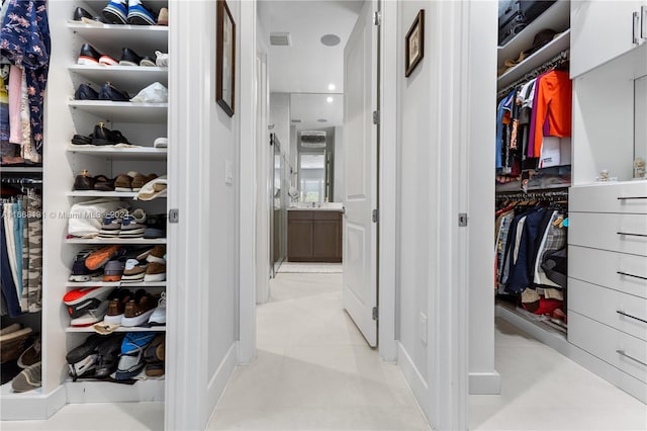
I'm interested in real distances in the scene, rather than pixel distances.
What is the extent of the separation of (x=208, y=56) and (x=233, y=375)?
1.52m

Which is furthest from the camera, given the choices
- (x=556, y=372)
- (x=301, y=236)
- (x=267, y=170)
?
(x=301, y=236)

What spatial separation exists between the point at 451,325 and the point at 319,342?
110cm

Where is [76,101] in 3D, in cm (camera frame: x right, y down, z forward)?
(-106, -49, 136)

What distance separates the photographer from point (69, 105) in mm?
1372

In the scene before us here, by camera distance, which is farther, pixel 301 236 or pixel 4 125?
pixel 301 236

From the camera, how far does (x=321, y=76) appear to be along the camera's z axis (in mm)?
4281

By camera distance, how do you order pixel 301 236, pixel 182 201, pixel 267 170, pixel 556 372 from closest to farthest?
pixel 182 201
pixel 556 372
pixel 267 170
pixel 301 236

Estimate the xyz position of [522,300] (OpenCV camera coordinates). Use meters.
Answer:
(1.36, 0.59, 2.18)

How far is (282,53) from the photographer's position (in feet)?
12.0

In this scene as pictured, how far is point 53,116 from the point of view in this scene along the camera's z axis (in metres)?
1.28

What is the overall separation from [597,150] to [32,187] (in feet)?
9.71

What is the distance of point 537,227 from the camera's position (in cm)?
200

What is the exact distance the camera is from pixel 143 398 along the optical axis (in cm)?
142

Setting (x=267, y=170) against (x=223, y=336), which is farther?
(x=267, y=170)

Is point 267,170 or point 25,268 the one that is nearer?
point 25,268

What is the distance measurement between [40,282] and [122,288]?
1.03ft

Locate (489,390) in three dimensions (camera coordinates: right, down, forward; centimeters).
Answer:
(79, 82, 150)

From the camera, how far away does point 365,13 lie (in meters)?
2.07

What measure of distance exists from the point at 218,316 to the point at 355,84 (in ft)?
5.83

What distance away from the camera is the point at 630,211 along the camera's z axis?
1.54 m

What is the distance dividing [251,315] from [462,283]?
117 cm

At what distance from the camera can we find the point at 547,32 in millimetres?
2137
